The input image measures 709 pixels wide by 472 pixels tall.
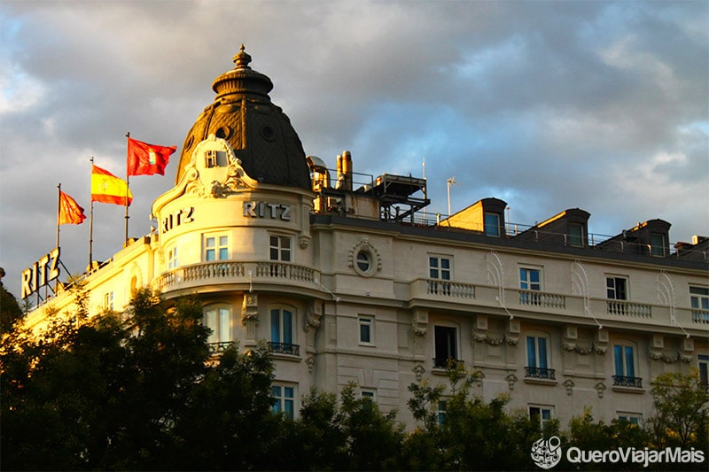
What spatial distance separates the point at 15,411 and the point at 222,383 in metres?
9.21

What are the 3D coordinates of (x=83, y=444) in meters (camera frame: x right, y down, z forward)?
(-11.69, 9.03, 74.12)

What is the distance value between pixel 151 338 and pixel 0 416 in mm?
8532

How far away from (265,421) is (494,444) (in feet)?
35.9

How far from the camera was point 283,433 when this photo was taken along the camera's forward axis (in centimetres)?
7694

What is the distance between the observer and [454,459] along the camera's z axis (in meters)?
78.8

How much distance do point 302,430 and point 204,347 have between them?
6.01 m

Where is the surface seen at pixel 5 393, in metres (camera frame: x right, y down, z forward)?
(-15.57, 7.04, 76.62)

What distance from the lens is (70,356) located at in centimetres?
7650

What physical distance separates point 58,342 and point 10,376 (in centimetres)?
330

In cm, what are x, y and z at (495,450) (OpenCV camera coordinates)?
(652, 990, 7919)

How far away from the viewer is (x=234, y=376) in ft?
255

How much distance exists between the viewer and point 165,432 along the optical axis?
7638 cm

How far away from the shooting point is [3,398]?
76.2 meters

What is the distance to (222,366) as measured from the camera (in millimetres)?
78688

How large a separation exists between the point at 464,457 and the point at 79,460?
17.8 metres

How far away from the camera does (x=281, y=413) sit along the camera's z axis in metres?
77.9

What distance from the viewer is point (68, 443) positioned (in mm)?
72688
